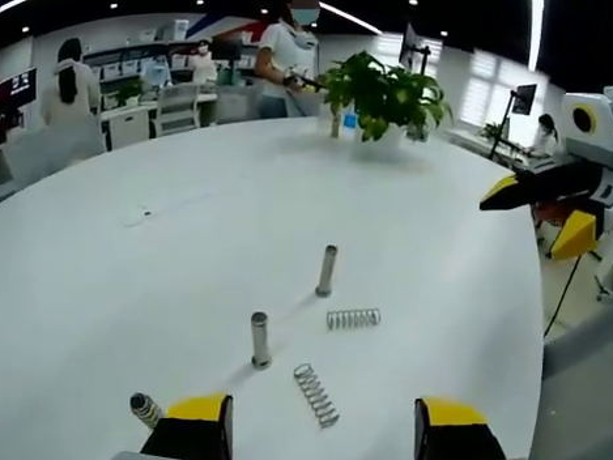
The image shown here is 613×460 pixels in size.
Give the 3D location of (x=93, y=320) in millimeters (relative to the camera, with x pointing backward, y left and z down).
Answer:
(-213, 225, 81)

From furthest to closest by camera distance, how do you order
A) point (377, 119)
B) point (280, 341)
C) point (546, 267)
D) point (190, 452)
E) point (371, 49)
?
point (371, 49)
point (546, 267)
point (377, 119)
point (280, 341)
point (190, 452)

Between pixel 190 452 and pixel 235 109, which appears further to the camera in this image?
pixel 235 109

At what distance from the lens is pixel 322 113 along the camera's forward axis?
0.951 meters

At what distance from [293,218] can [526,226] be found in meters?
0.629

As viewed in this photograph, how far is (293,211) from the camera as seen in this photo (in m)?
0.444

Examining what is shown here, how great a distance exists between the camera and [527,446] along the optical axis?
0.127m

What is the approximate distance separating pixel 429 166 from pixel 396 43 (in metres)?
5.820

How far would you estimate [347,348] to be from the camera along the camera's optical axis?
22.8 cm

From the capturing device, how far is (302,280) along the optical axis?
30.3 centimetres

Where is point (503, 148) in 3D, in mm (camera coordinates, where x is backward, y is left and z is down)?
(-2702, -2395, -1136)

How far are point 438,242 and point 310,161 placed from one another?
0.399 m

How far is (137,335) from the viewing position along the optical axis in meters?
0.211

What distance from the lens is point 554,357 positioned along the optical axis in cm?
21.4

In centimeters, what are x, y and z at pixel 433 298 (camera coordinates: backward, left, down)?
(-29.6, -15.1, 7.8)

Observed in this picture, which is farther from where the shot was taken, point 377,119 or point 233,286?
point 377,119

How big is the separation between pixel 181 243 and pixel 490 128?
430.7 cm

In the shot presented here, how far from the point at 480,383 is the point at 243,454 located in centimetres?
22.0

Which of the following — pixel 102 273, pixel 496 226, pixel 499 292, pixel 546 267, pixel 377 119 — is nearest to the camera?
pixel 102 273

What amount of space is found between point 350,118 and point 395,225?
103.7 centimetres

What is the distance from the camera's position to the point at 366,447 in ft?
0.483

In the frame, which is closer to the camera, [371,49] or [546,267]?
[546,267]

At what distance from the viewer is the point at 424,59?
1777mm
